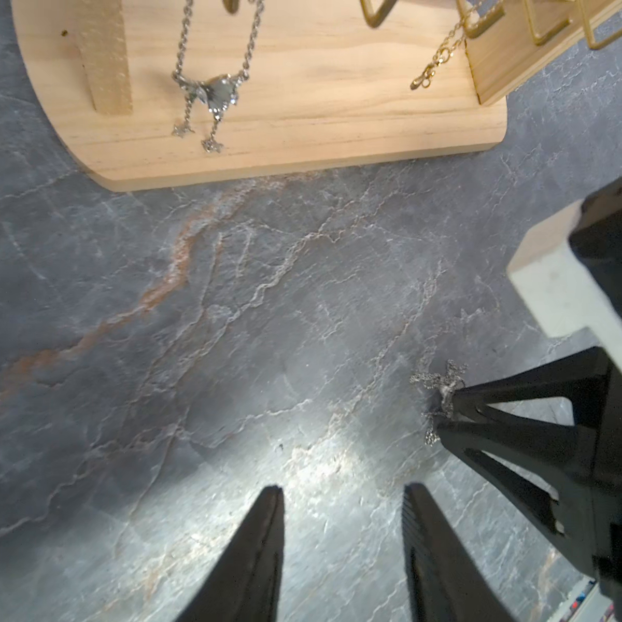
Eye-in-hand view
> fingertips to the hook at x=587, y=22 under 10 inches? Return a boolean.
True
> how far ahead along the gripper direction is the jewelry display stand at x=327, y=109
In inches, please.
5.3 inches.
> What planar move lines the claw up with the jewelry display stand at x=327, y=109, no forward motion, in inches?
Left: 0.2 inches; up: 3.6 inches.
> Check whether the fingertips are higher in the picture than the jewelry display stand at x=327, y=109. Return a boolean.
False.
